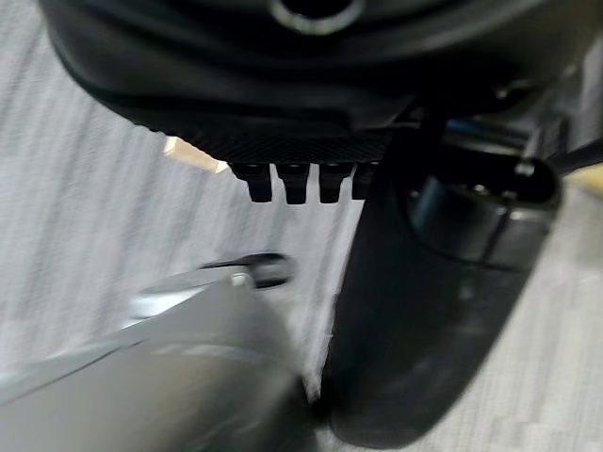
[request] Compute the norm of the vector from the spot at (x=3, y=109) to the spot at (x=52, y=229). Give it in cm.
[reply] About 24.5 centimetres apart.
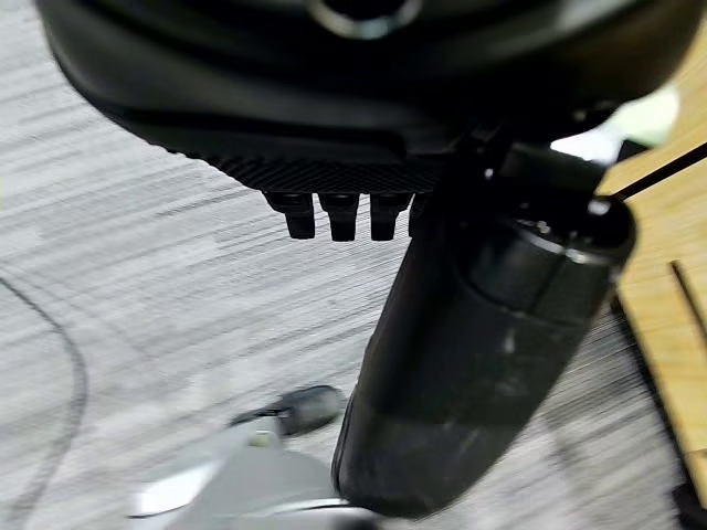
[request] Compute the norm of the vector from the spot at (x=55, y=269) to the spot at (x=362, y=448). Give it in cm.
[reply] About 72.7 centimetres apart.
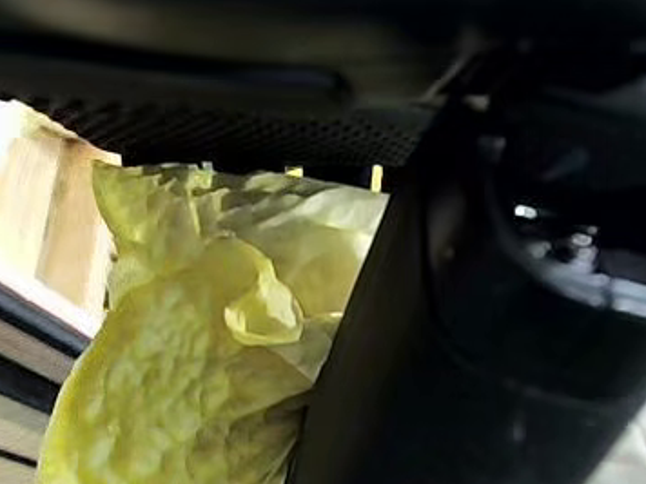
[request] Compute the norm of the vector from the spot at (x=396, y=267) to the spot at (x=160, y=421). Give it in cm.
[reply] About 4.6 centimetres apart.
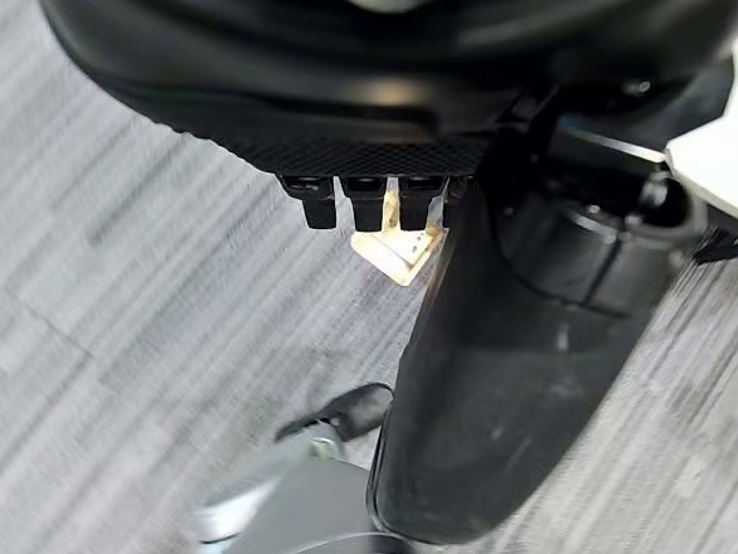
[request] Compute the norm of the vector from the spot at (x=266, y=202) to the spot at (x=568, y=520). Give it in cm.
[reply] About 69.1 centimetres apart.
